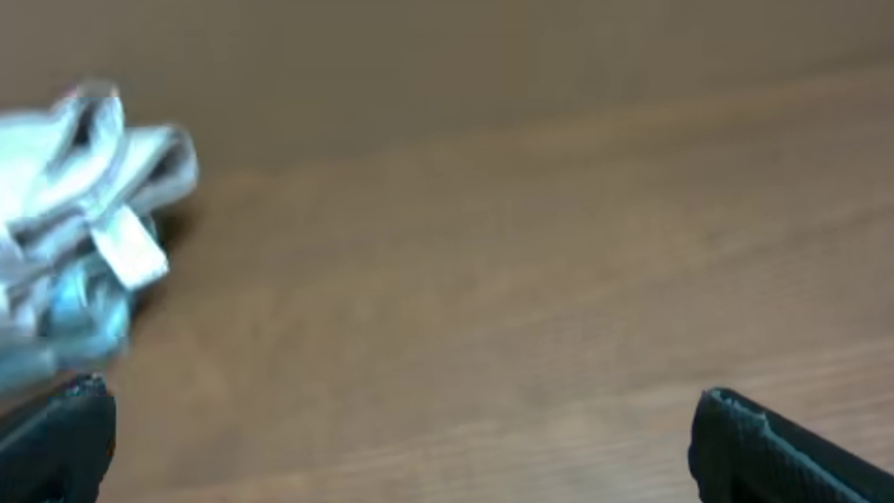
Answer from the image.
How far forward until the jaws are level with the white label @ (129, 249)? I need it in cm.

approximately 28.2 cm

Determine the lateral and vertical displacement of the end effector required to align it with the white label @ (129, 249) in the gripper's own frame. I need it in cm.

left: 18.9 cm, down: 14.1 cm

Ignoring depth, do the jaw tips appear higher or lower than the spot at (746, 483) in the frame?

higher

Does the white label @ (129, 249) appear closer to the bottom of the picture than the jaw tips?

no

